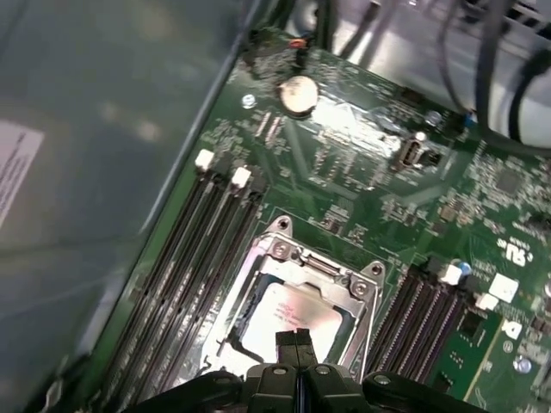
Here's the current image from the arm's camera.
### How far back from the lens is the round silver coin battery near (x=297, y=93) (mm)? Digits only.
181

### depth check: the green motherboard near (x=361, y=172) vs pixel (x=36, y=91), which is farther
green motherboard near (x=361, y=172)

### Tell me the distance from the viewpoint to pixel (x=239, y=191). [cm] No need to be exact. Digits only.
18

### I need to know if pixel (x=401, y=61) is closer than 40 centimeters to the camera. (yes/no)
Yes.

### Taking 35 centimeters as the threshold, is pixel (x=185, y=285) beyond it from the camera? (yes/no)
No.

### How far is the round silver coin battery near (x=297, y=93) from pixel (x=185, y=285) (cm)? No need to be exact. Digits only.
12

